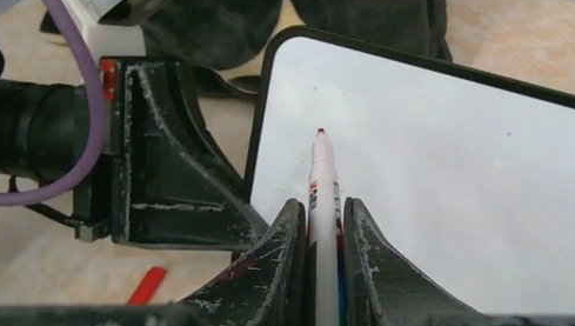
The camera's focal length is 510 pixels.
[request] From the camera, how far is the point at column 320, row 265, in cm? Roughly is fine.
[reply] 12 centimetres from the camera.
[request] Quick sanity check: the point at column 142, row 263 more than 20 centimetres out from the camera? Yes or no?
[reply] Yes.
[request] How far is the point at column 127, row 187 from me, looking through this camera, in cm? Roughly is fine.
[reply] I'd say 28 centimetres.
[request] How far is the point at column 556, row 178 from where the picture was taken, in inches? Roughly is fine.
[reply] Close to 8 inches.
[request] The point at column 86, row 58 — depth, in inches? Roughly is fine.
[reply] About 9 inches.
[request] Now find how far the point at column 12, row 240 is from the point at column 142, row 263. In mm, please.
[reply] Around 110 millimetres.
